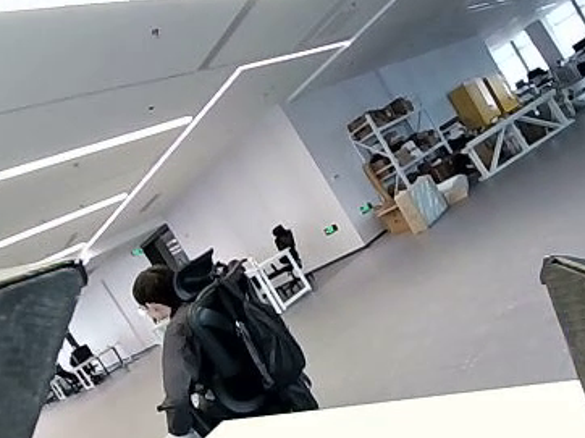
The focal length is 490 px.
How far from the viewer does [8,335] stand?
0.073 meters

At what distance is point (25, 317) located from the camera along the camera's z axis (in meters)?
0.077

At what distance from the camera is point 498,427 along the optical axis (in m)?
0.462

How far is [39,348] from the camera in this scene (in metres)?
0.080

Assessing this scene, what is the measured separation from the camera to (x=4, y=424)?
7.2cm

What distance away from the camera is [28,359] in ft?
0.252

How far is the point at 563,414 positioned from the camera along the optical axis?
42.9cm
